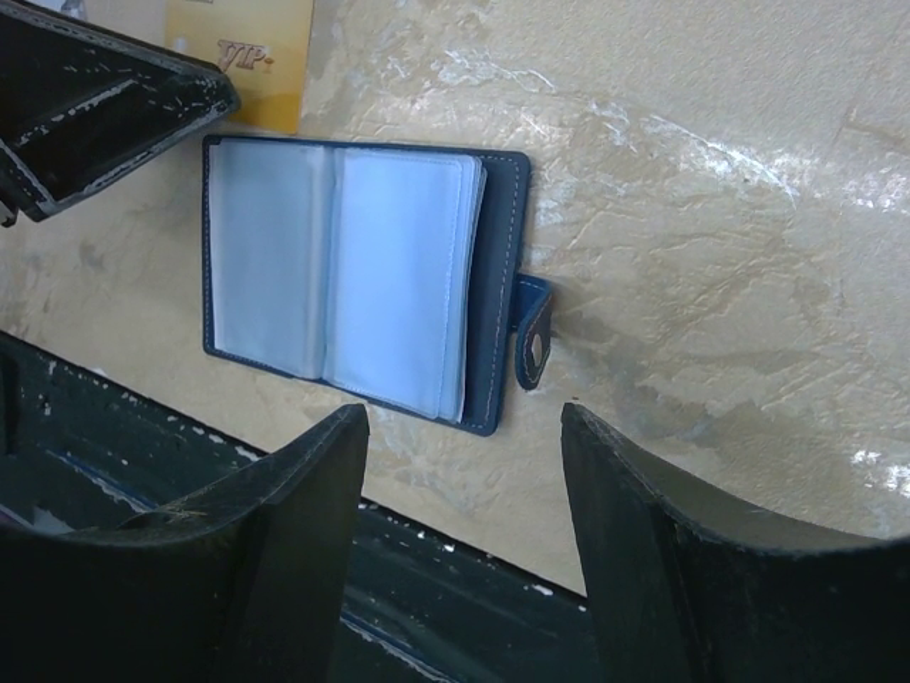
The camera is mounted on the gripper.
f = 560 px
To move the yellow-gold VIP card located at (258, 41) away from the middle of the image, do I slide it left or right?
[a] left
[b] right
[a] left
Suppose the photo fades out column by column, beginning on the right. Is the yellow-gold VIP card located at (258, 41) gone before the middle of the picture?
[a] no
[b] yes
[a] no
